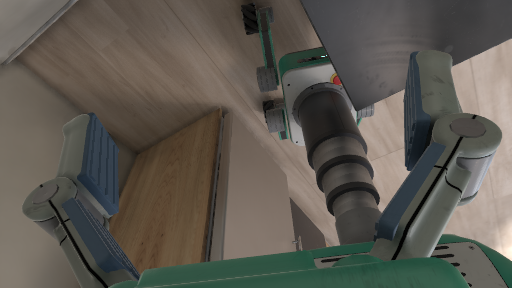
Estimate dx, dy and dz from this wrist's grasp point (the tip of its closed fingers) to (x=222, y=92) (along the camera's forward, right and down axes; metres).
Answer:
(1.280, -0.155, -0.228)

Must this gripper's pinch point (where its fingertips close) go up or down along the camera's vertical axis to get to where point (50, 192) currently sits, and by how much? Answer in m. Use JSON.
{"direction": "down", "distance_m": 0.031}

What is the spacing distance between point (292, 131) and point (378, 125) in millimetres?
716

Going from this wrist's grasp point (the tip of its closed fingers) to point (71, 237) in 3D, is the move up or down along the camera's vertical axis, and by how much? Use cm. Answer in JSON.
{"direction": "down", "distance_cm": 4.0}

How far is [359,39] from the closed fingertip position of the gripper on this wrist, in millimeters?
367

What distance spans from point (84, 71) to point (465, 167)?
1527mm

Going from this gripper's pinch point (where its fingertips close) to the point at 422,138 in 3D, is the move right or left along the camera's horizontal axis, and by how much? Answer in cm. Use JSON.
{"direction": "right", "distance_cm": 5.2}

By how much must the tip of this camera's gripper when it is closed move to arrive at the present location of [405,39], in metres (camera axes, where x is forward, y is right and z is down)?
(0.306, 0.221, -0.136)

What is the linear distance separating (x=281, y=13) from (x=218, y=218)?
818mm

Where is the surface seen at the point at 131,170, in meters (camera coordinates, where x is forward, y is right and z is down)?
(1.568, -0.658, 0.140)

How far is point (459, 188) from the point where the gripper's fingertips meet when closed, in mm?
80

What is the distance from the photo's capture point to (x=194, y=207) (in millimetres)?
1051

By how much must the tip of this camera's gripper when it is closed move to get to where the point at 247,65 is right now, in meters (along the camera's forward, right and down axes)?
(1.192, -0.034, -0.333)

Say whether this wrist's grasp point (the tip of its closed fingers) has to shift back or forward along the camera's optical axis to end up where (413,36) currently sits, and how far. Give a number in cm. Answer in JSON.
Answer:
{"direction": "forward", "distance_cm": 30.3}

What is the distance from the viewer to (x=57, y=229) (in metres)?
0.088

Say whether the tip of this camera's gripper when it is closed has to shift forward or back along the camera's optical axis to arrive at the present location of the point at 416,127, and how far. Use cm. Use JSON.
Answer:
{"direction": "back", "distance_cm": 4.0}

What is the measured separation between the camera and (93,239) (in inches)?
2.94

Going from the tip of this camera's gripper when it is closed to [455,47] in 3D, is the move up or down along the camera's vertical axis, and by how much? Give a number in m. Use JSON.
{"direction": "up", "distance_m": 0.128}

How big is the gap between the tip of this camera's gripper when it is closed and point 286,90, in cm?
84.1

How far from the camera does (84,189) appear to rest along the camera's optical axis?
9.9 cm
